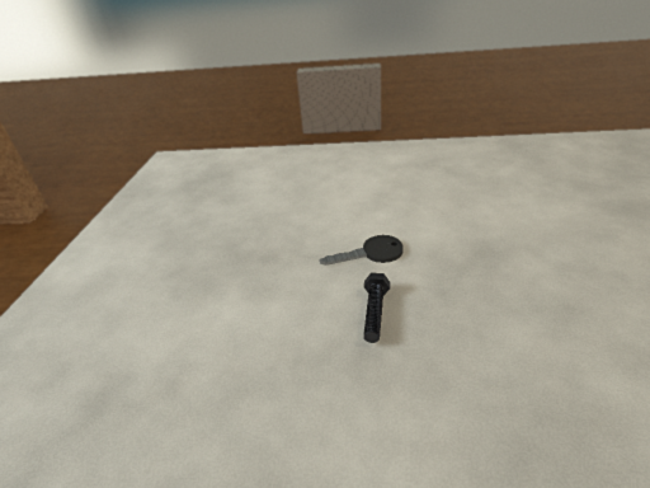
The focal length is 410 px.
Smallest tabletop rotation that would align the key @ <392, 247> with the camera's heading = 71 degrees
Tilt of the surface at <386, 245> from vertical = 89 degrees
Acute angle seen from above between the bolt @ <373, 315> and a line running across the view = 80 degrees
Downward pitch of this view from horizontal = 36 degrees
